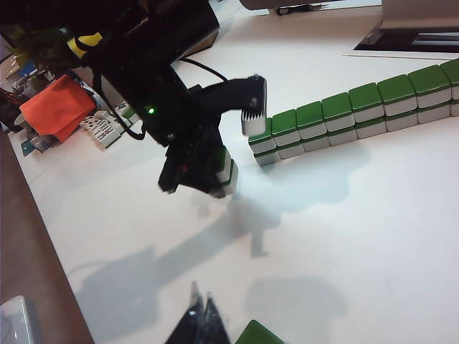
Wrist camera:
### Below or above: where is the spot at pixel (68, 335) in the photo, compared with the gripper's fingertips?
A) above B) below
B

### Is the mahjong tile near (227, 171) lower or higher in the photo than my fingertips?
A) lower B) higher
B

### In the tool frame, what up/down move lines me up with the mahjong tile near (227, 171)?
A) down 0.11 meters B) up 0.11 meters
A

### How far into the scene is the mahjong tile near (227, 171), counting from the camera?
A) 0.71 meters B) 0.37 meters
B

